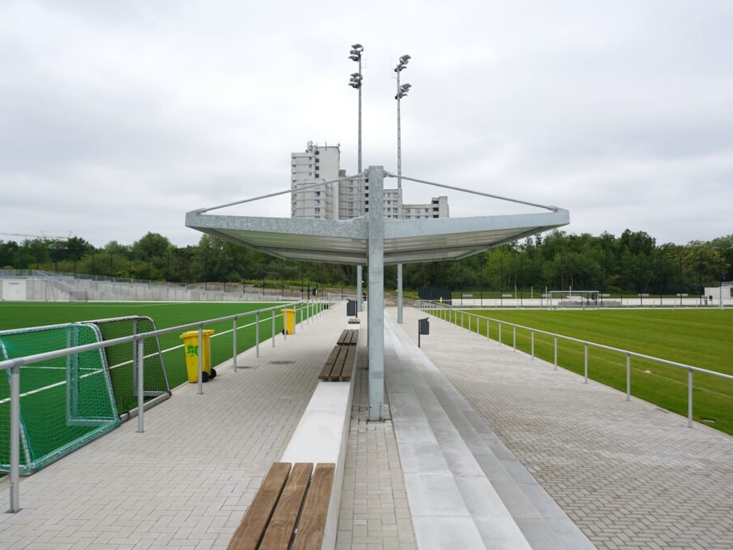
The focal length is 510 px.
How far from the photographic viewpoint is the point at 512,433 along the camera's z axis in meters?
7.13

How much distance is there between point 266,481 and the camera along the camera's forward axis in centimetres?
353

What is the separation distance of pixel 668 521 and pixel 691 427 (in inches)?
148

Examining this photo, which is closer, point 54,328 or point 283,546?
point 283,546

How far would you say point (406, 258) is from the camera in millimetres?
12150

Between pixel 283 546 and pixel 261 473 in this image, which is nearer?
pixel 283 546

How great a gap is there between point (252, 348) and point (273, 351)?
3.12 ft

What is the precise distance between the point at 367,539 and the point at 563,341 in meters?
18.0

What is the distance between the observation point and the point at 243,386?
28.5 ft

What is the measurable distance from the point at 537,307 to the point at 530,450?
146ft

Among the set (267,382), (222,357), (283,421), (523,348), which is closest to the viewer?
(283,421)

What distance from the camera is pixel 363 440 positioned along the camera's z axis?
231 inches

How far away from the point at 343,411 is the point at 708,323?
3135 cm

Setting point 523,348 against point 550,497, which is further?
point 523,348

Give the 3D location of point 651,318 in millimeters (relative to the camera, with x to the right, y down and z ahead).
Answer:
(18932, 2874, 34823)

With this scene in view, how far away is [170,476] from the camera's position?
14.5ft

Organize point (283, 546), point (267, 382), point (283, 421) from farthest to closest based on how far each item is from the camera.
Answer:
point (267, 382) > point (283, 421) > point (283, 546)

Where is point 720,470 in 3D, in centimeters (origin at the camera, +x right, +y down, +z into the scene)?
(385, 213, 575)

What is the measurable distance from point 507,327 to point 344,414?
66.6 feet

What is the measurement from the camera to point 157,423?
6.19 metres

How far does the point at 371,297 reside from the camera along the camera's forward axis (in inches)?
267

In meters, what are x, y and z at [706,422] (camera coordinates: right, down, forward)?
(5.39, 2.34, 8.36)

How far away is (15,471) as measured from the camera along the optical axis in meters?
3.64
